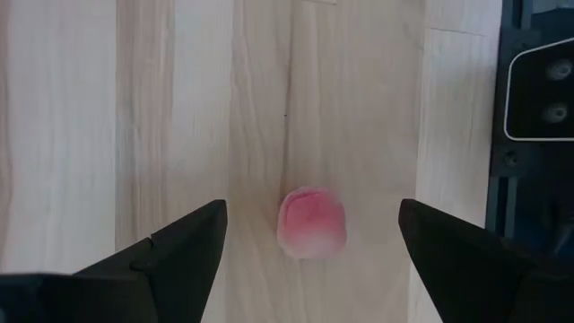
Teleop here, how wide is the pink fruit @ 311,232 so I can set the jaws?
To grasp the pink fruit @ 311,232, the gripper must open about 2.7 centimeters.
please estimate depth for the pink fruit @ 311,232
From where the picture was taken, the pink fruit @ 311,232 is about 11.6 centimeters away.
